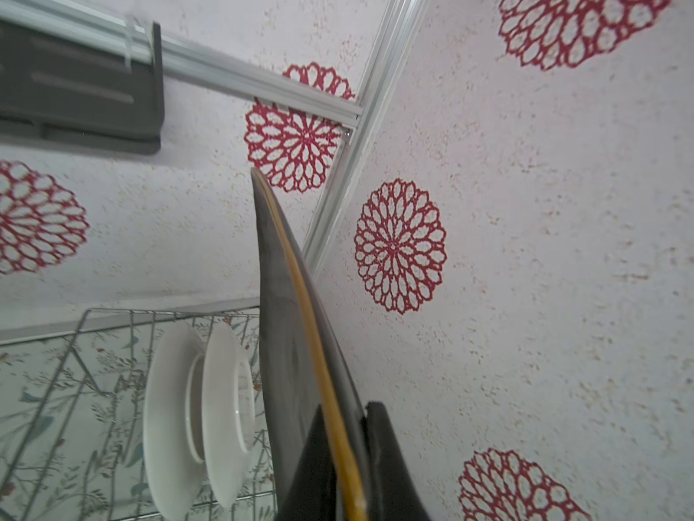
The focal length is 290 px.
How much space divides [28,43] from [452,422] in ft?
1.999

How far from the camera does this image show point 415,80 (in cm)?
43.3

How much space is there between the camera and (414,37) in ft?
1.408

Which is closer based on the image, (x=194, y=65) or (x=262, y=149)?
(x=194, y=65)

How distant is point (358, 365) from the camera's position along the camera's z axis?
1.905ft

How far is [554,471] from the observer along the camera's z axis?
31.5 cm

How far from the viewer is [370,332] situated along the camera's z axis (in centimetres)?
54.8

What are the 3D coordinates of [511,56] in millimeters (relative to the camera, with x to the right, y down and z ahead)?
(188, -219, 324)

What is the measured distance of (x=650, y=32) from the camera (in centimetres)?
23.7

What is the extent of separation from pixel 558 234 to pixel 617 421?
0.566ft

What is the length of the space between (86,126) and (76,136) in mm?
39

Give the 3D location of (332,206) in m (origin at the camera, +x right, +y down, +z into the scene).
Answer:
(-0.029, -0.102, 0.593)

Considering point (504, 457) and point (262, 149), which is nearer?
point (504, 457)

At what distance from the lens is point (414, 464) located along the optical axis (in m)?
0.475

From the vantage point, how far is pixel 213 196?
493 millimetres

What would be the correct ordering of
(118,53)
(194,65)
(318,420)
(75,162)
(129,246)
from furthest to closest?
(129,246), (75,162), (194,65), (118,53), (318,420)

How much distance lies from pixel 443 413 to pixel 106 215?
0.564 meters

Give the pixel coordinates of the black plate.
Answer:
[282,293]
